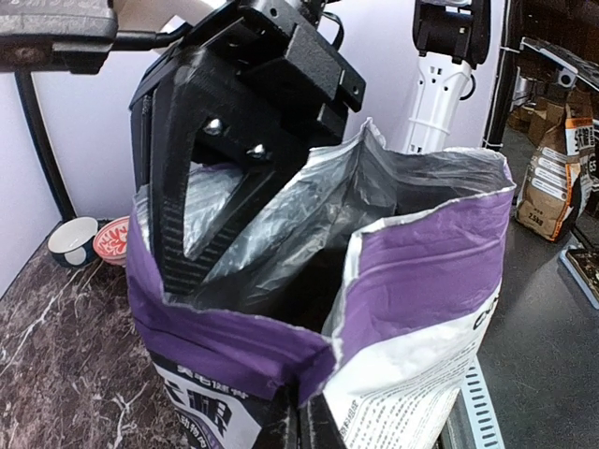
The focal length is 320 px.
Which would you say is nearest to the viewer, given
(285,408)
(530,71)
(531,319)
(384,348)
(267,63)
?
(285,408)

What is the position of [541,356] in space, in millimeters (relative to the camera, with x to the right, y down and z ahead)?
(364, 190, 342)

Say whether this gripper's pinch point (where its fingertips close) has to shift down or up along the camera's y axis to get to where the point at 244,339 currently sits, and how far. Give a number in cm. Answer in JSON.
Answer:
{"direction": "up", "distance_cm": 2.4}

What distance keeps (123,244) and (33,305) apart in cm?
21.7

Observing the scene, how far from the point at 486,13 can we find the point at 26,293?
2.798 ft

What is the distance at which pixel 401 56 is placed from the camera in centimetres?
51.2

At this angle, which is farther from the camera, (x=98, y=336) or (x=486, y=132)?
(x=486, y=132)

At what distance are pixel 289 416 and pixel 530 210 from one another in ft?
2.324

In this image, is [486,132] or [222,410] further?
[486,132]

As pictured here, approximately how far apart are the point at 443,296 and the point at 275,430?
0.267 ft

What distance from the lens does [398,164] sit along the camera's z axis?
153mm

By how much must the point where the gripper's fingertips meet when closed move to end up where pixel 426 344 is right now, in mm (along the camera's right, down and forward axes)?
(55, -4, 29)

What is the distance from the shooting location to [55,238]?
497mm

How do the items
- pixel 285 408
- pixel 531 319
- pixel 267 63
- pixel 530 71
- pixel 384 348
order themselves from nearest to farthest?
1. pixel 285 408
2. pixel 267 63
3. pixel 384 348
4. pixel 531 319
5. pixel 530 71

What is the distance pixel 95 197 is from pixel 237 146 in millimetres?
755

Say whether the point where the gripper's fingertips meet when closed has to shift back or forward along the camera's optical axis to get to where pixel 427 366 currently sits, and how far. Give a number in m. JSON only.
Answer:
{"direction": "forward", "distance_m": 0.031}

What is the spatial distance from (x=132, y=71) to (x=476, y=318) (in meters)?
0.661

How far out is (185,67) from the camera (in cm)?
8.5

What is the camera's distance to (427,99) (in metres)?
0.342

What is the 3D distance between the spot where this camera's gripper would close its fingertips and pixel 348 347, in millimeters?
27

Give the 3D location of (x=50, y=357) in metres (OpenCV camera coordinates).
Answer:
(-0.366, 0.200, 0.363)

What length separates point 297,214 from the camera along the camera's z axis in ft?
0.484

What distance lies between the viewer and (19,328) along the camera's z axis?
1.300ft

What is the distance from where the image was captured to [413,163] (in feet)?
0.491

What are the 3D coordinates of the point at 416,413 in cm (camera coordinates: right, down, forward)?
(6.3, 9.5, 13.5)

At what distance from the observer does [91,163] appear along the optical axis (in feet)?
2.113

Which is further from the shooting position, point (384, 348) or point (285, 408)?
point (384, 348)
